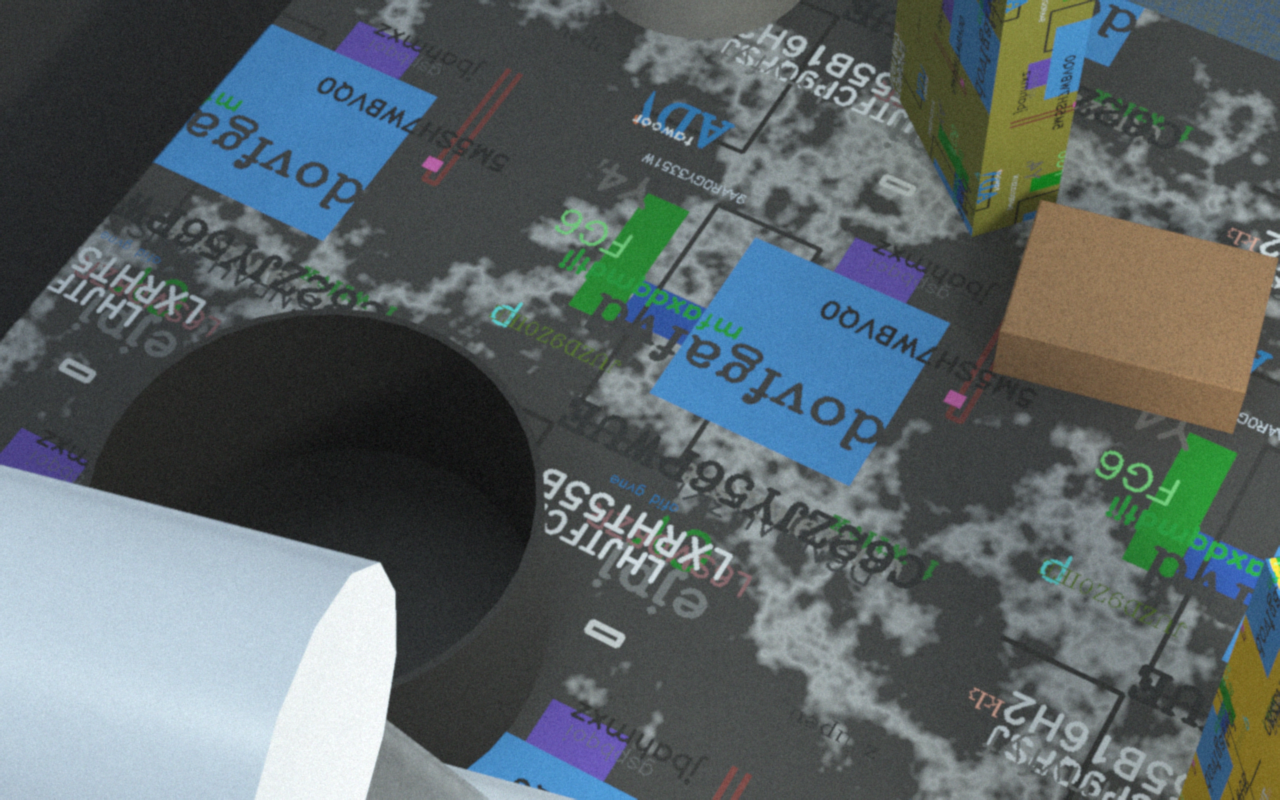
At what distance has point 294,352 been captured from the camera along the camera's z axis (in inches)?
40.55

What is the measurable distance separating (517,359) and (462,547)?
0.315 feet

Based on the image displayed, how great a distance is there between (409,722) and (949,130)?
365 millimetres

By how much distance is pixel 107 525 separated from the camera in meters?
0.429

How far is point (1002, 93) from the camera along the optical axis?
3.511ft

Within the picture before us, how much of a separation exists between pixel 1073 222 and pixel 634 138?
20.1 cm

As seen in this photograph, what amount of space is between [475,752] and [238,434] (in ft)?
0.535

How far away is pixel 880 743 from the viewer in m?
1.014

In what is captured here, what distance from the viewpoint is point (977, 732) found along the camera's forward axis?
101.6 centimetres

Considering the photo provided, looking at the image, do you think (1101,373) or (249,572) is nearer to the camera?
(249,572)

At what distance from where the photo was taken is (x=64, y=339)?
1.124 meters

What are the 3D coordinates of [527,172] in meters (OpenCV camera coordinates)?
(-0.050, -0.100, 1.171)

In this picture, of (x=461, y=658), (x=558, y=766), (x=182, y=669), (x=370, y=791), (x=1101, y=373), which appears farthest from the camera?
(x=1101, y=373)

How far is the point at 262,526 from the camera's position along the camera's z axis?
3.499ft

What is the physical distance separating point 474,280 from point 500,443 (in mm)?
134

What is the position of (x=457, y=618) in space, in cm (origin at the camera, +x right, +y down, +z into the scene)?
(-7.2, 8.6, 104.2)

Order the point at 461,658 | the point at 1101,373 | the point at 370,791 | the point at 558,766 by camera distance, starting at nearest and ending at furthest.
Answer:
the point at 370,791 < the point at 461,658 < the point at 558,766 < the point at 1101,373

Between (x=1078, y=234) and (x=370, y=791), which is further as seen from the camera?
(x=1078, y=234)

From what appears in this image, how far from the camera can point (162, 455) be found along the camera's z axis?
102.9cm

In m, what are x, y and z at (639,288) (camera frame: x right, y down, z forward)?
(0.000, -0.048, 1.135)

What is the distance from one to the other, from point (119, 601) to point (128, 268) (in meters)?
0.747

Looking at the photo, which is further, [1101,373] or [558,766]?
[1101,373]

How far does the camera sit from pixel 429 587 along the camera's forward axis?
1.050 m
